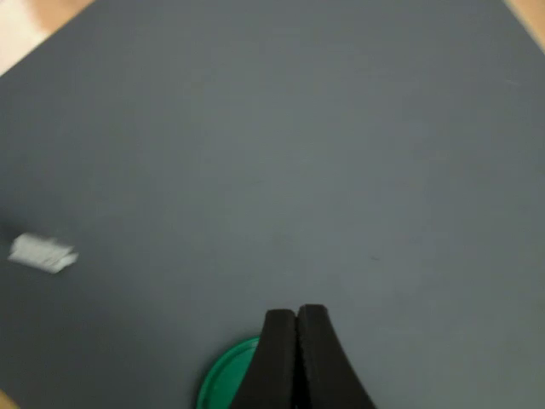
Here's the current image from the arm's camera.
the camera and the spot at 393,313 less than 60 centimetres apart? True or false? true
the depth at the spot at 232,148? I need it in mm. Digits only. 308
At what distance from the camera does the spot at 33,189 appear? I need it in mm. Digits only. 288
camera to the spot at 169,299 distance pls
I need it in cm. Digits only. 30.4
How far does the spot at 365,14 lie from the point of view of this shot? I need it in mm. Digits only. 323
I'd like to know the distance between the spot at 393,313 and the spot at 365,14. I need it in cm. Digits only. 18.9
